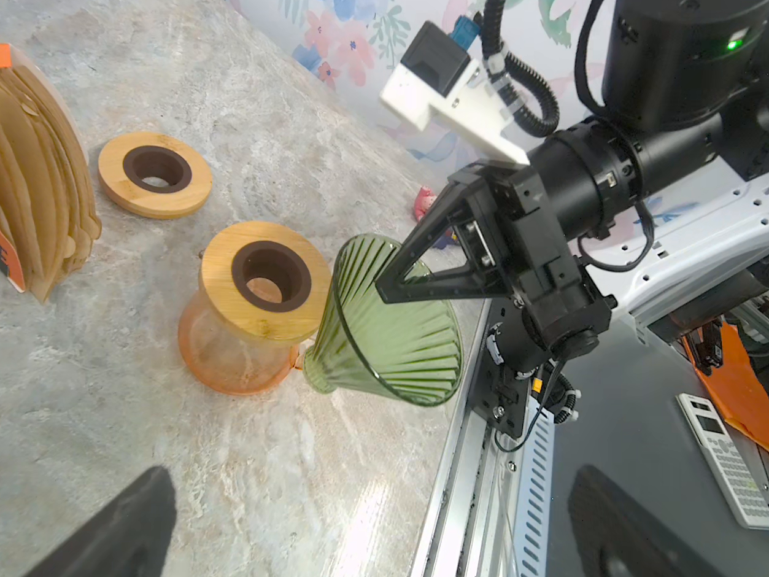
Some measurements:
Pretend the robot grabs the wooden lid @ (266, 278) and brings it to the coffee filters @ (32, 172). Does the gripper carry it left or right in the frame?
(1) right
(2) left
(2)

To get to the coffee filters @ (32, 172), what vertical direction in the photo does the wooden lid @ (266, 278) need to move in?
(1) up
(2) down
(1)

